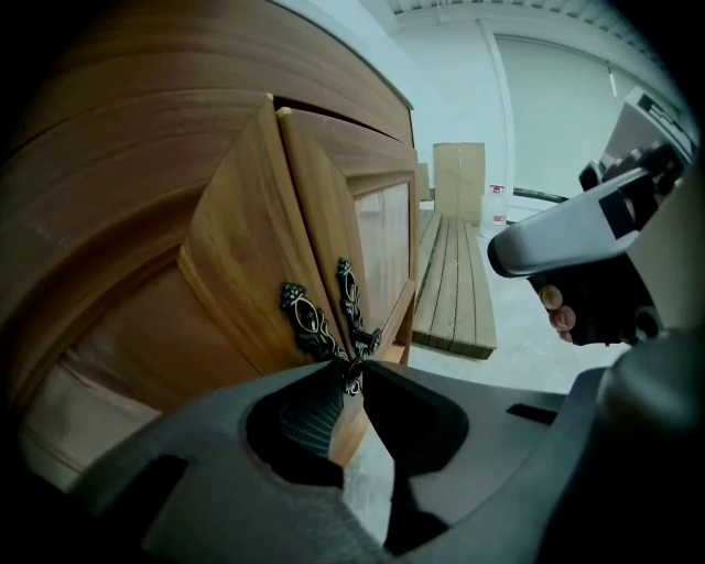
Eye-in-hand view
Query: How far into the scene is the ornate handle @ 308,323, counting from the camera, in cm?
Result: That's 9.6 cm.
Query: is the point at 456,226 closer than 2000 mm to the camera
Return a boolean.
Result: true
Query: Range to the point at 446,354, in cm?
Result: 57.4 cm, roughly.
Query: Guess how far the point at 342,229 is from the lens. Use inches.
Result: The point at 342,229 sits about 3.7 in away.
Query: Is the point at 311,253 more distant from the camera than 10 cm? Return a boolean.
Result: false
